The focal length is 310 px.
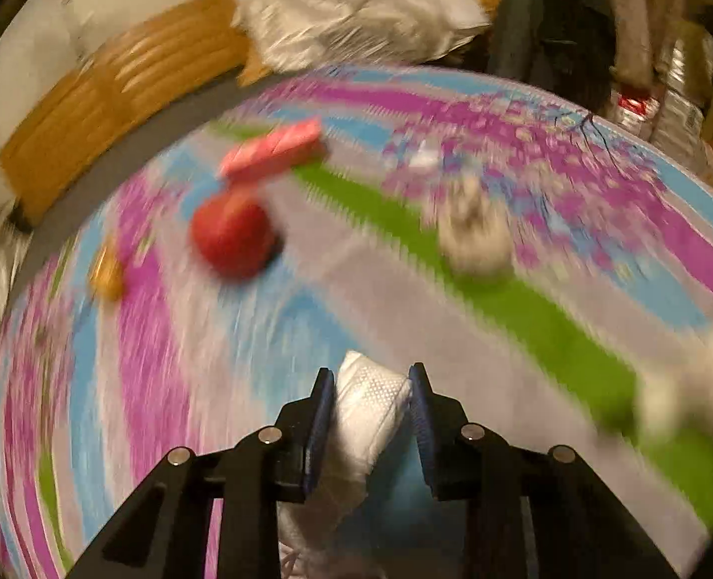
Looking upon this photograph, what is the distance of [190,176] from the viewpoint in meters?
0.435

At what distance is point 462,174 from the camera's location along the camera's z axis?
0.261 m

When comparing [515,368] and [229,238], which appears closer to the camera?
[515,368]

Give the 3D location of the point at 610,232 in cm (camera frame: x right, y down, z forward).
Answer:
(20.7, -5.0, 18.5)

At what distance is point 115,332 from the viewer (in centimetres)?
24.9

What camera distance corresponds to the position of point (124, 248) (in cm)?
35.4

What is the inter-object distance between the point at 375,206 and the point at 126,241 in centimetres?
38.3

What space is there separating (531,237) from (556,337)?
3.30 inches

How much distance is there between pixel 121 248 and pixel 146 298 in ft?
0.576

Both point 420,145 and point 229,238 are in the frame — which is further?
point 420,145

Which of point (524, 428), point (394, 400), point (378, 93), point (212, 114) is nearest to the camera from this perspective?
point (394, 400)

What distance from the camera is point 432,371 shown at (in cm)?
16.2

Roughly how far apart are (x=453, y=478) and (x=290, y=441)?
43mm

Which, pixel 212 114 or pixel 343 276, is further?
pixel 212 114

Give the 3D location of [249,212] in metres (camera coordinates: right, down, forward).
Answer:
(-0.084, -0.060, 0.225)

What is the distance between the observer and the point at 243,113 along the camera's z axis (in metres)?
0.602

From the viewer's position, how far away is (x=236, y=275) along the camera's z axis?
23.7cm

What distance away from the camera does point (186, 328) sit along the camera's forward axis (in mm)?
223

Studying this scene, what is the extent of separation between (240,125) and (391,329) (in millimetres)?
566

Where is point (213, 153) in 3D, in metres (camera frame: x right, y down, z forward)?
(-0.259, -0.246, 0.471)

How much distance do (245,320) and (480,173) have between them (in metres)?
0.241

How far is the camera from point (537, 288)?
17.6cm

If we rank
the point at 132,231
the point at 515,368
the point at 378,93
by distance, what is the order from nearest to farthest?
the point at 515,368 < the point at 132,231 < the point at 378,93
